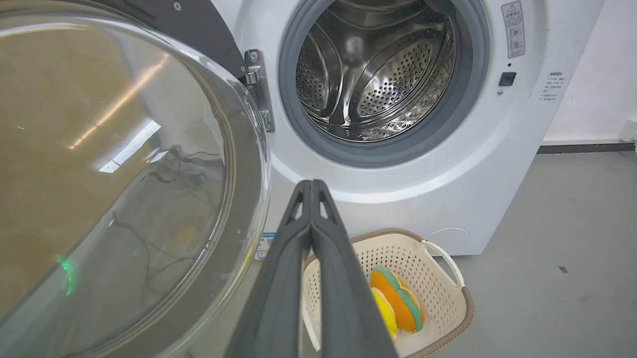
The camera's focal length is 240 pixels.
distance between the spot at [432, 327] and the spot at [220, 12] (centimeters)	67.5
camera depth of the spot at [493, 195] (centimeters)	50.3
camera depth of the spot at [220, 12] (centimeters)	33.2
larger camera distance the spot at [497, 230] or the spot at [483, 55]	spot at [497, 230]
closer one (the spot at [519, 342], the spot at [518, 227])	spot at [519, 342]
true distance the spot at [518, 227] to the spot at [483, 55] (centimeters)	61.5
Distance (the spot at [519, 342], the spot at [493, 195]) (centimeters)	31.3
